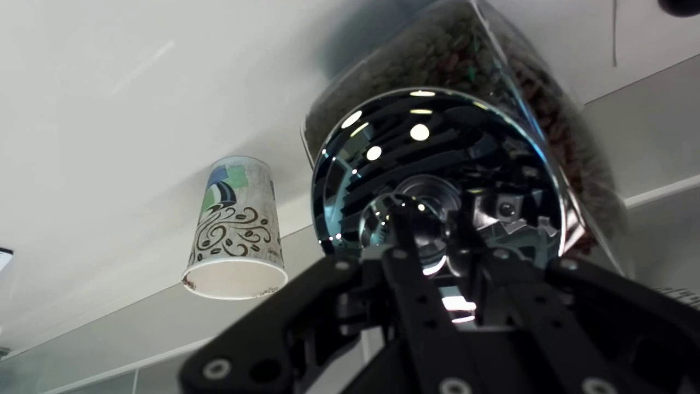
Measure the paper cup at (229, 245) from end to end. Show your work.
Real size ≈ 13.1 cm
Opposite edges: (216, 162), (238, 299)
Size in pixels = √((238 − 216)² + (299 − 162)²) = 139 px
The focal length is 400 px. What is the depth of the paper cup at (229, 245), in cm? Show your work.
Depth = focal length × real size / size in pixels = 400 × 13.1 / 139 = 37.7 cm
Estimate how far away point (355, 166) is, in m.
0.204
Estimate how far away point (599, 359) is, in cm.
7.5
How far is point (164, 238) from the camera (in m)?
0.491
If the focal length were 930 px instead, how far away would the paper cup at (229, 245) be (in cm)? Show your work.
Depth = focal length × real size / size in pixels = 930 × 13.1 / 139 = 87.6 cm
